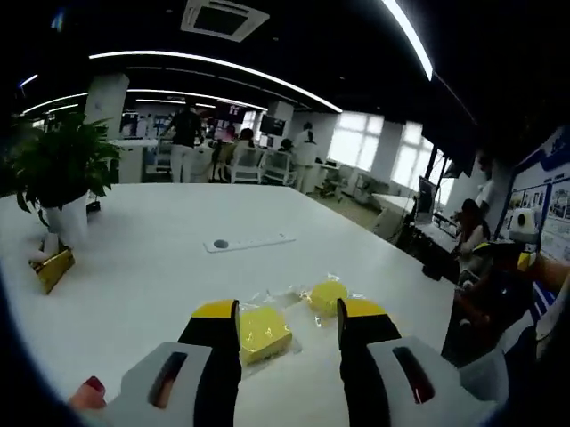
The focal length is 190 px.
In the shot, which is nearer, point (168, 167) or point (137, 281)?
point (137, 281)

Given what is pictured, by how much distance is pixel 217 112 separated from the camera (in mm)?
2819

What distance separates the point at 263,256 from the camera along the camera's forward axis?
49.9 cm

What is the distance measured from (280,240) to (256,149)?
2.36 metres

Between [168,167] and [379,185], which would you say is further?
[379,185]

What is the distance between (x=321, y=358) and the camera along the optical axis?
0.25m

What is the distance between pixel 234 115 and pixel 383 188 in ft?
13.02

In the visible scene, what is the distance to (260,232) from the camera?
24.48 inches

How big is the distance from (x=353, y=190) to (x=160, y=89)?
678.0cm

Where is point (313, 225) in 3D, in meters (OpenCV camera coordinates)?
(0.107, 0.049, 0.790)

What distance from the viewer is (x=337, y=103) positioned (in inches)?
194.24

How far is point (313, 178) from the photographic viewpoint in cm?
442.8

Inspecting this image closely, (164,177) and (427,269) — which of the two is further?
(164,177)

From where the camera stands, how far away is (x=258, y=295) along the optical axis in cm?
36.2

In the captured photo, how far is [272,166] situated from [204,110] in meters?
4.29

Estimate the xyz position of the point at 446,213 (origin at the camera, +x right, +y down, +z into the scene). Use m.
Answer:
(3.697, -0.017, 3.262)

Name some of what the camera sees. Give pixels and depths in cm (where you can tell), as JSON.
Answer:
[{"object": "potted plant", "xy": [57, 173]}, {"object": "square block", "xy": [264, 332], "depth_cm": 24.1}, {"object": "round block", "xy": [326, 295], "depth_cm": 35.4}, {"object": "small gold box", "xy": [52, 268]}, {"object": "white table", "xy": [134, 267], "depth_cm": 30.3}, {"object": "white power strip", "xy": [250, 242], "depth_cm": 54.9}]

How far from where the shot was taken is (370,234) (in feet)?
2.78
